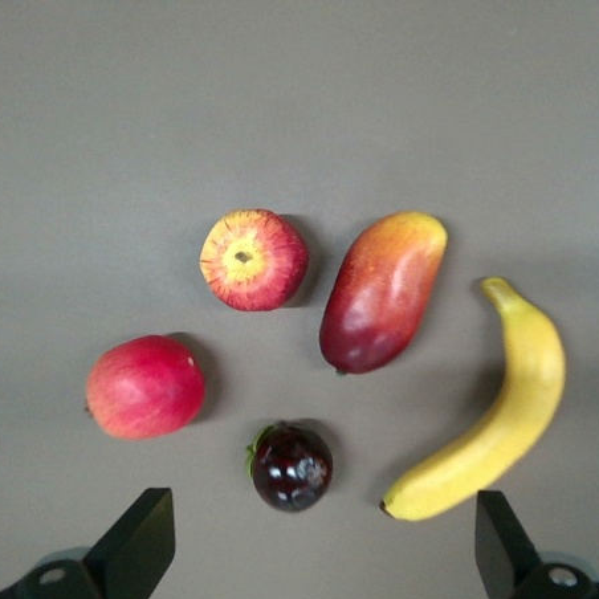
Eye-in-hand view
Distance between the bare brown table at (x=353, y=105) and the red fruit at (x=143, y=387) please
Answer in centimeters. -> Roughly 24.9 cm in a straight line.
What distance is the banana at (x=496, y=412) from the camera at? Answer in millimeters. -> Approximately 358 mm.
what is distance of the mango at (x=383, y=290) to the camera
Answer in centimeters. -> Roughly 33.2 cm from the viewpoint.
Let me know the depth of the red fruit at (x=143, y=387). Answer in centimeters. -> That's 34.7 cm.
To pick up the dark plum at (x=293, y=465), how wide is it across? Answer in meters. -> Maybe 0.061 m.
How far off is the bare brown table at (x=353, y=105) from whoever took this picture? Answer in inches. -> Its depth is about 14.8 in.
